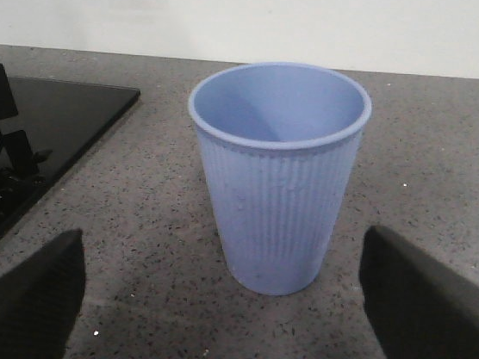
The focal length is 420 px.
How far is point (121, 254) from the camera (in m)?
0.259
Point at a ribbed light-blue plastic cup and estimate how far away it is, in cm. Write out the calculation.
Pixel: (279, 124)
Edges: (227, 266), (293, 63)
Apparent span = √((293 − 227)² + (266 − 63)²) = 213 px
True span ≈ 11.8 cm
Depth = focal length × true span ÷ apparent span = 420 × 11.8 ÷ 213 = 23.3 cm
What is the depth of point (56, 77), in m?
0.488
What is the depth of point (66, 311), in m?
0.092
